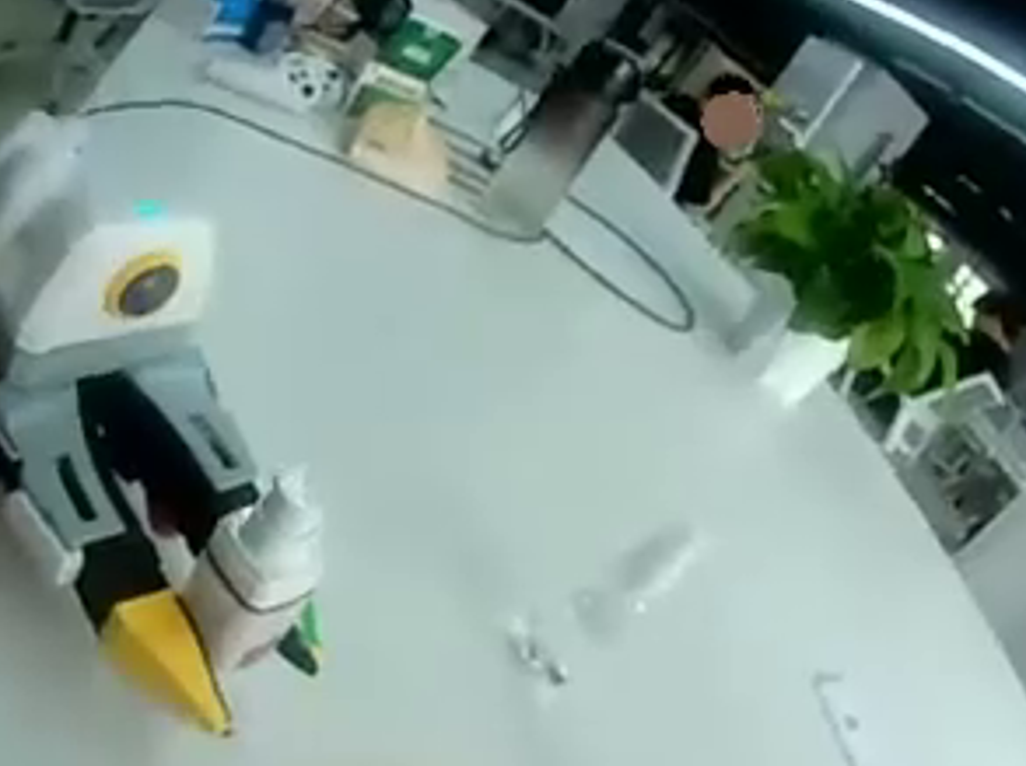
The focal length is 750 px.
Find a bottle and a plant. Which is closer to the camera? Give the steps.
Bottle: pixel (257, 575), depth ≈ 19.4 cm
Plant: pixel (842, 239), depth ≈ 73.7 cm
Depths: 19.4 < 73.7
Closer to the camera: bottle
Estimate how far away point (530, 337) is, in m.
0.621
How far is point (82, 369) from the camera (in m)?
0.235
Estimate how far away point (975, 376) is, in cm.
230.5
